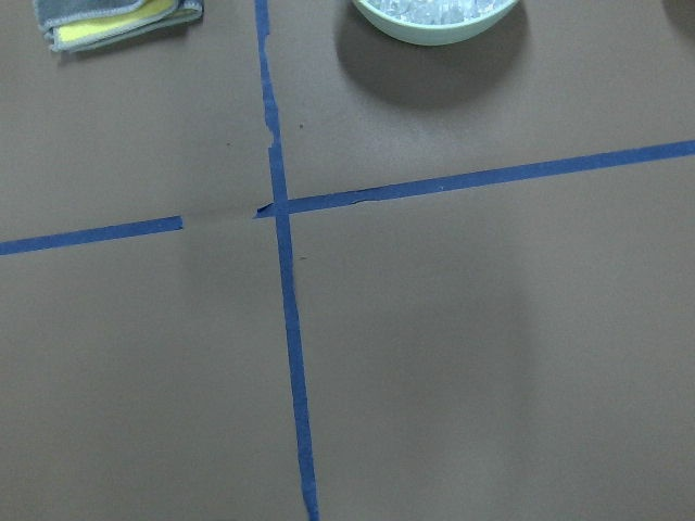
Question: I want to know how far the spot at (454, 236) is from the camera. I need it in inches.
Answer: 13.4 in

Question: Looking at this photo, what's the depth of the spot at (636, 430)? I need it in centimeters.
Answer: 31.5 cm

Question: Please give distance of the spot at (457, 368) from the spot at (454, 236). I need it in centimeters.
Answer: 8.8 cm

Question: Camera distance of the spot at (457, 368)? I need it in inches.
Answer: 13.0 in

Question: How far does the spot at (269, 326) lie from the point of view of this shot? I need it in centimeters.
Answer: 34.5 cm

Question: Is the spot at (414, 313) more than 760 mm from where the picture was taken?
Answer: no

